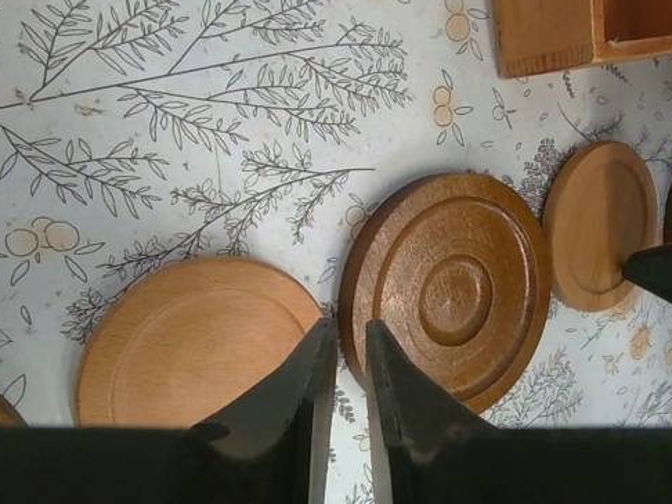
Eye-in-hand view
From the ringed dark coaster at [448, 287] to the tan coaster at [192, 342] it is 0.108m.
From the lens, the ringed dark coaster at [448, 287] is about 0.228m away.
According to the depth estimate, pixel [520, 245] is 0.241m from the camera.
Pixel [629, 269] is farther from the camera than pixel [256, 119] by 0.090m.
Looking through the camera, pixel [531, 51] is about 0.216m away.
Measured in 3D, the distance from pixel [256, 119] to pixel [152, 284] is 0.065m.
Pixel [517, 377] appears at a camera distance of 0.248m.
